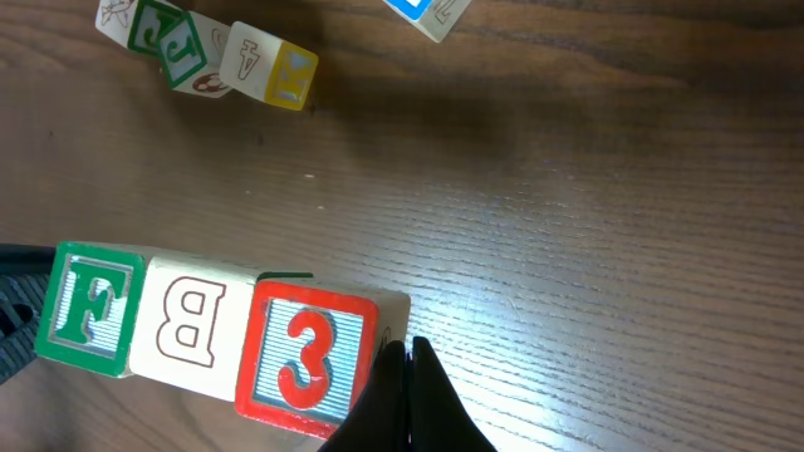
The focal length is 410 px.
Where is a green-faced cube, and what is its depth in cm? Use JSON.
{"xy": [194, 38], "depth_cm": 19.9}
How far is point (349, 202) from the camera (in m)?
0.210
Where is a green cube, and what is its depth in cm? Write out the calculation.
Position in the image: (93, 295)
Opposite edges: (80, 366), (106, 247)
Apparent span = √((106 − 80)² + (366 − 247)²) = 122 px
Actual span ≈ 3.1 cm
Depth = focal length × actual span ÷ apparent span = 410 × 3.1 ÷ 122 = 10.4 cm
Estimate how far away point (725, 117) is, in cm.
14.5
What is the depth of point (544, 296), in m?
0.177
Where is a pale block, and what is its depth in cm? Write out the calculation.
Position in the image: (269, 67)
Opposite edges: (254, 98), (279, 38)
Apparent span = √((279 − 254)² + (98 − 38)²) = 65 px
Actual span ≈ 2.9 cm
Depth = focal length × actual span ÷ apparent span = 410 × 2.9 ÷ 65 = 18.3 cm
